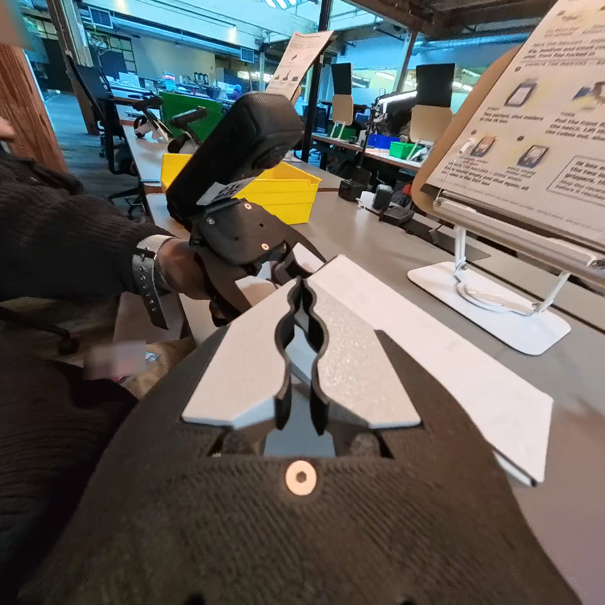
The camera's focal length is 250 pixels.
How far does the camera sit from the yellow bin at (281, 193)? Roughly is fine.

53 centimeters.

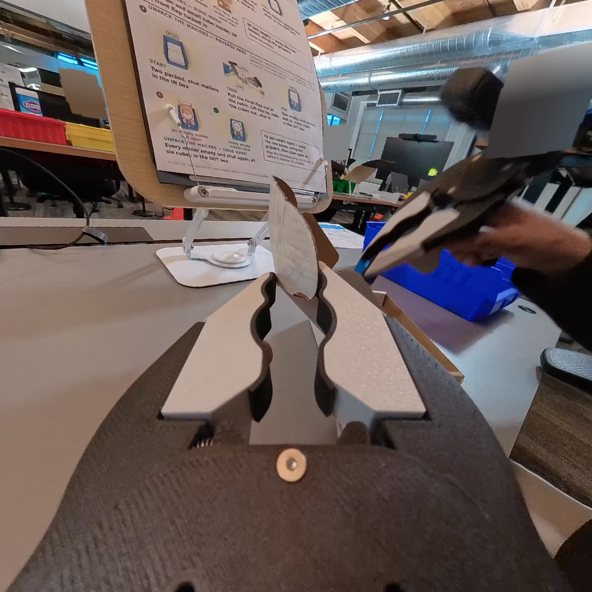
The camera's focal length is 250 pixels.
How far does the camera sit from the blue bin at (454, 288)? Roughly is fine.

45 centimeters.

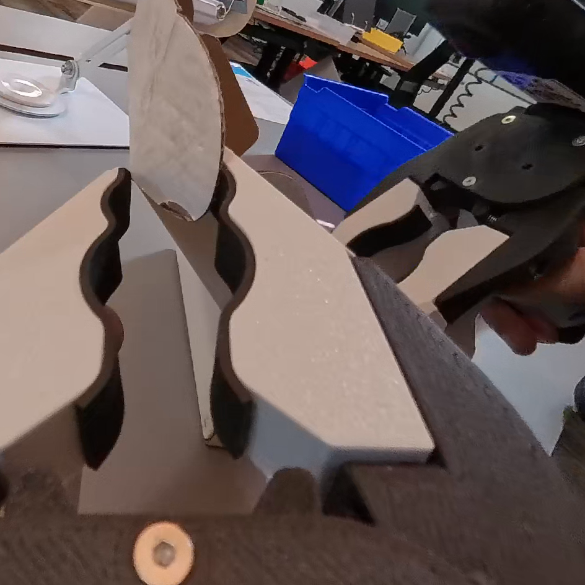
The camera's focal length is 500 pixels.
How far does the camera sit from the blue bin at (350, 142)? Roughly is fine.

55 centimeters.

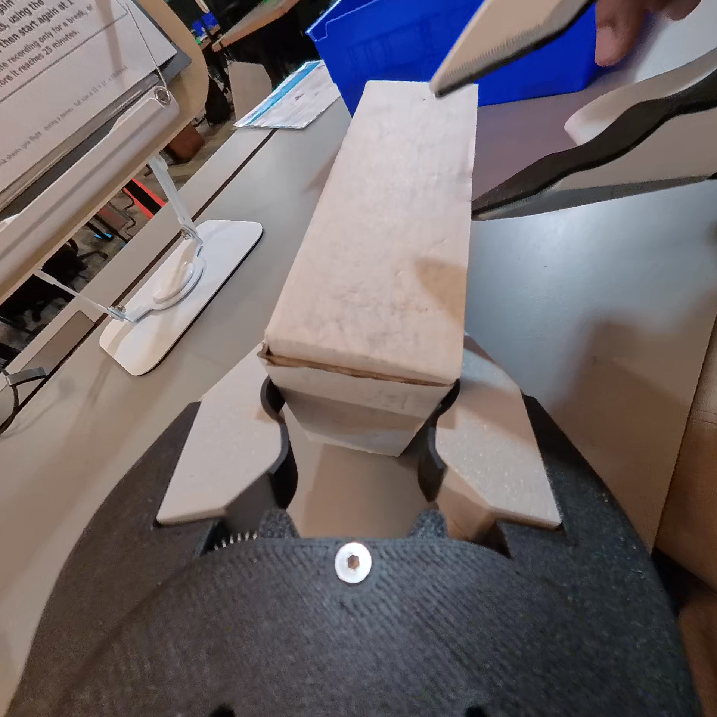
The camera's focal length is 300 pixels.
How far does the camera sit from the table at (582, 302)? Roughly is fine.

17 centimeters.

